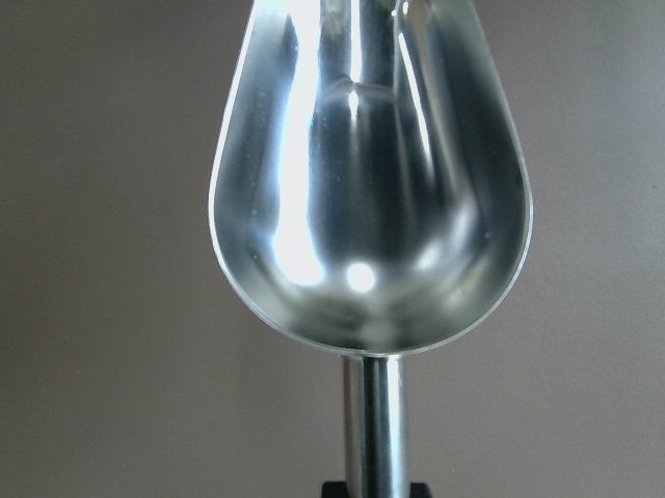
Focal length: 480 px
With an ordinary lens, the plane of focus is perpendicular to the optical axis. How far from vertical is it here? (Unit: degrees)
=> 87°
